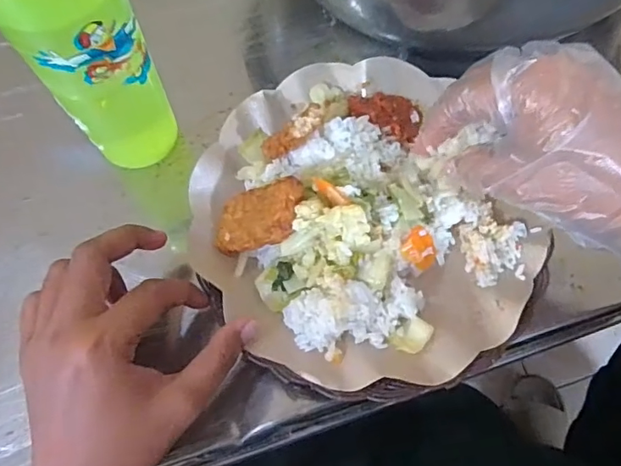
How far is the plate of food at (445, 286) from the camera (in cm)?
31.1
